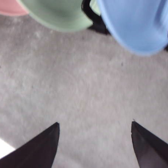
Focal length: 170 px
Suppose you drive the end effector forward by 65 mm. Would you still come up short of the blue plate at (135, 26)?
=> yes
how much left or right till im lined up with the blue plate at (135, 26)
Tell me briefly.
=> Measured left/right from the fingertips, the blue plate at (135, 26) sits 2.2 in to the right.
